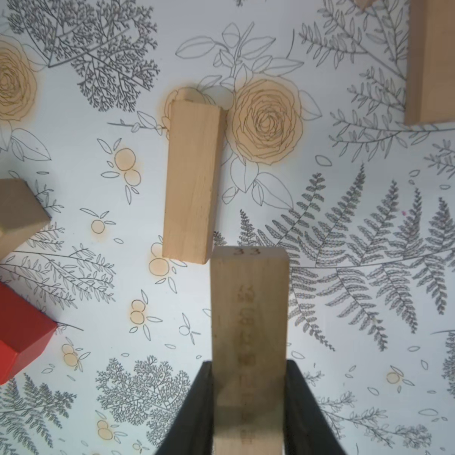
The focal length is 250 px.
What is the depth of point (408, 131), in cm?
13.0
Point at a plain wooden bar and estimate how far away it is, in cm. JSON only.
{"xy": [197, 120], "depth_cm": 12.4}
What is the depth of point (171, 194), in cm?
13.3
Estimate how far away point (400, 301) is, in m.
0.147
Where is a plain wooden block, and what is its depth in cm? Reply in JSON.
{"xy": [250, 272], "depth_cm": 7.8}
